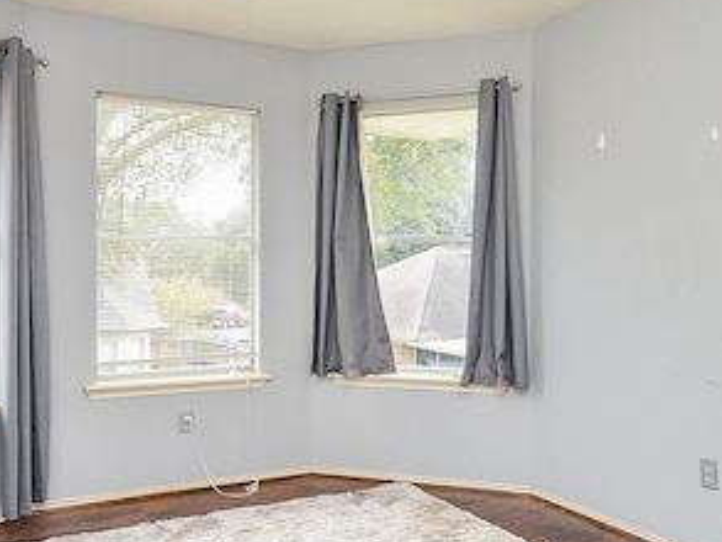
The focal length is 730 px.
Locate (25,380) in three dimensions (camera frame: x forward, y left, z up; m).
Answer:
(3.45, 1.64, -0.54)

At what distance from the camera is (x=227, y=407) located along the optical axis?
166 inches

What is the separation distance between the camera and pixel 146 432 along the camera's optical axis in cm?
399

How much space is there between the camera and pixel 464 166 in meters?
4.37

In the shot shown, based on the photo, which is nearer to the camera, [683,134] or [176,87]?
[683,134]

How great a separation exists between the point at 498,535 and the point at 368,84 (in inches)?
104

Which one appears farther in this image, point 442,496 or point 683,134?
point 442,496

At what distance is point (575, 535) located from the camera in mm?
3502

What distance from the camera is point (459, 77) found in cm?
430

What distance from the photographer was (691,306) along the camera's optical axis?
10.8 feet

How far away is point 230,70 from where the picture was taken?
4.26 meters

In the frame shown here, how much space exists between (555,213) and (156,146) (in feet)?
7.40

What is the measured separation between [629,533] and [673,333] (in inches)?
39.2

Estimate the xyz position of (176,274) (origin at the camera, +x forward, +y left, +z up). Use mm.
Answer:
(4111, 1068, -24)

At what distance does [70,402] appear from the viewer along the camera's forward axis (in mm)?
3776

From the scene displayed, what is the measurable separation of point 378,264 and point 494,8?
1.58 m

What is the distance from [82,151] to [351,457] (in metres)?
2.37

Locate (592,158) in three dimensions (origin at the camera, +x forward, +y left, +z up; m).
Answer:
(3.82, -1.18, 0.57)

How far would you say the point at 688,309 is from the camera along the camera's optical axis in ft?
10.8

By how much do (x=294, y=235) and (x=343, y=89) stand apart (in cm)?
94

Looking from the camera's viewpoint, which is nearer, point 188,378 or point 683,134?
point 683,134
